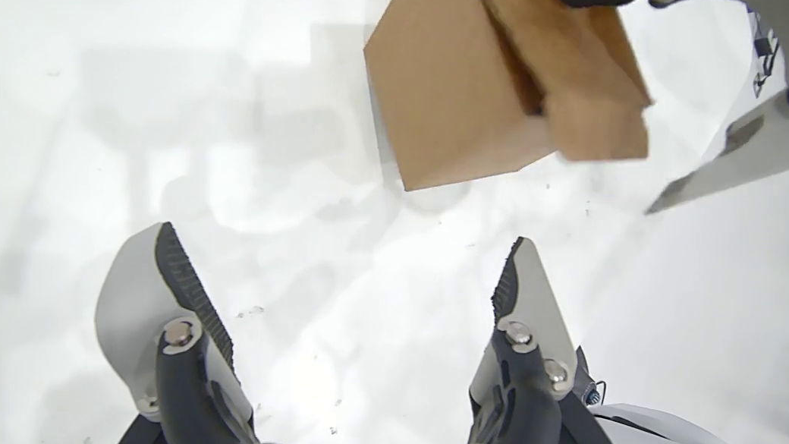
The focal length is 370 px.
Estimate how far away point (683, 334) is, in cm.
195.0
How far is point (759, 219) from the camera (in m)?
2.258
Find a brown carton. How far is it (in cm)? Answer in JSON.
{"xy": [487, 74], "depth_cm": 12.0}
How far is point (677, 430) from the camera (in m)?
0.357
